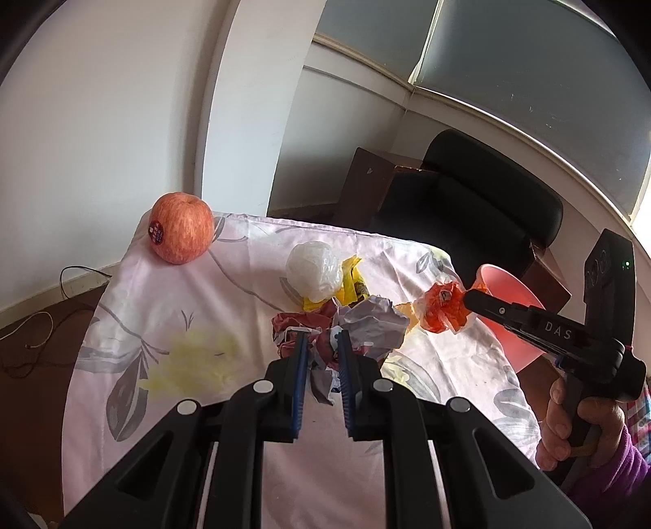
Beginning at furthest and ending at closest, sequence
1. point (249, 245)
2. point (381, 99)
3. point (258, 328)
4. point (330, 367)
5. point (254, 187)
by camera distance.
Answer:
point (381, 99), point (254, 187), point (249, 245), point (258, 328), point (330, 367)

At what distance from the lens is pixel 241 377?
0.617 ft

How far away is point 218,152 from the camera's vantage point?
64.6 cm

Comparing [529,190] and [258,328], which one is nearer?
[258,328]

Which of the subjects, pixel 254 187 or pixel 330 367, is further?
pixel 254 187

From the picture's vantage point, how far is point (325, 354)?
117 mm

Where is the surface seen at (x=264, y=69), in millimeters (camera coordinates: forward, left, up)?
(529, 171, 600)

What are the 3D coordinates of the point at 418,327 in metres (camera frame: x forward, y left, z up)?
(0.296, -0.120, -0.065)

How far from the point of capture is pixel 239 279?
0.271 metres

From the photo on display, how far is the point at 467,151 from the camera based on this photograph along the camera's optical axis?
1.011 meters

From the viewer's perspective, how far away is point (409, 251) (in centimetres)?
40.8

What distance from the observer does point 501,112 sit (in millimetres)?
893

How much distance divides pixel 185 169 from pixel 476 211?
1223mm

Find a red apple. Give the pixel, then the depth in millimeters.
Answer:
(180, 232), 227 millimeters

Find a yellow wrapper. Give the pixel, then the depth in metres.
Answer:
(349, 280), 0.256 metres

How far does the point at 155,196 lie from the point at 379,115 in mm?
1267

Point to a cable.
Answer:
(51,325)

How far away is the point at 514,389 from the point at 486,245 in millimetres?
942

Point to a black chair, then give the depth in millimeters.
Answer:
(480, 204), 991 millimeters

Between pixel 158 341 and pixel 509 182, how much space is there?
4.503ft

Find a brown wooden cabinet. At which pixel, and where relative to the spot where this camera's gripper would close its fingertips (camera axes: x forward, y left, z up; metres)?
(366,182), offset (0.741, -0.159, 0.377)

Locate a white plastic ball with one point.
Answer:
(313, 266)

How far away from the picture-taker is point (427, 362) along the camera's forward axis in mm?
256
